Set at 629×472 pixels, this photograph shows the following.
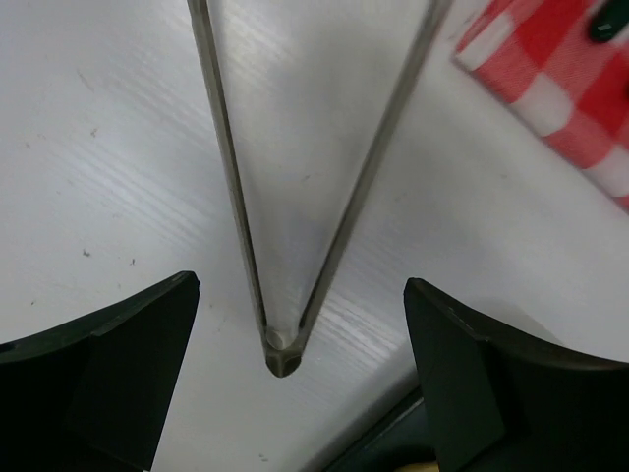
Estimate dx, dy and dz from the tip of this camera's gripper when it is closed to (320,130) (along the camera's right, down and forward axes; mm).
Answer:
(9, -71, 44)

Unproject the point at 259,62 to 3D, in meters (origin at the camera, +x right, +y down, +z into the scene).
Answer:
(-0.026, -0.083, 0.180)

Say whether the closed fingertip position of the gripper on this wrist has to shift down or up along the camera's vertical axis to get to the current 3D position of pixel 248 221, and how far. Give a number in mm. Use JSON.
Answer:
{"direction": "up", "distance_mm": 26}

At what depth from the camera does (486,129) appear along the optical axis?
0.196 meters

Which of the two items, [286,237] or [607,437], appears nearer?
[607,437]

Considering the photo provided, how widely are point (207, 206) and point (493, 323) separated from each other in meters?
0.155

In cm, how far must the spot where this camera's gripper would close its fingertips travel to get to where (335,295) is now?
8.4

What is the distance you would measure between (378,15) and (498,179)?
0.339 ft

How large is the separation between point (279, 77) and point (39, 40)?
11.0cm

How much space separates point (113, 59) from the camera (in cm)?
17.8

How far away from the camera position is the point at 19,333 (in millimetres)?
232

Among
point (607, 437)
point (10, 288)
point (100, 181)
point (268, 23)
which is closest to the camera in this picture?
point (607, 437)

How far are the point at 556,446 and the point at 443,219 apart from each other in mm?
163

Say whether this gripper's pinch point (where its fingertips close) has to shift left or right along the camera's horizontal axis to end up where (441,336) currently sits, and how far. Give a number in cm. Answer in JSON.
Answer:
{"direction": "right", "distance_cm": 4.1}

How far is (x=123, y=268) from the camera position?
0.714ft

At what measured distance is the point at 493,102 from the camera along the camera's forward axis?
19.1 centimetres

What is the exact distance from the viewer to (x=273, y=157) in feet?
0.647

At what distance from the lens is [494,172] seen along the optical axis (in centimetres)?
20.4

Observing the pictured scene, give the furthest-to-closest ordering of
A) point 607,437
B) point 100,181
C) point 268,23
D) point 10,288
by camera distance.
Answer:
point 10,288 > point 100,181 > point 268,23 > point 607,437

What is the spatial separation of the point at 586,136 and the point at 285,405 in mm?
234

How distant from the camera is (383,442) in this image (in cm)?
27.4

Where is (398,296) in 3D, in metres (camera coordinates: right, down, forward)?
(0.050, 0.034, 0.231)

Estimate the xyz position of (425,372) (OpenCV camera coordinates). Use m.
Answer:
(0.035, 0.042, 0.122)

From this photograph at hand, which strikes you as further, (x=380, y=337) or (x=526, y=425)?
(x=380, y=337)

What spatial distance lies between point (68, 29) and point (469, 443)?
22.1cm

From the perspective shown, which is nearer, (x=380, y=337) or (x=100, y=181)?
(x=100, y=181)

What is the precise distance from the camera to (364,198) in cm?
20.7
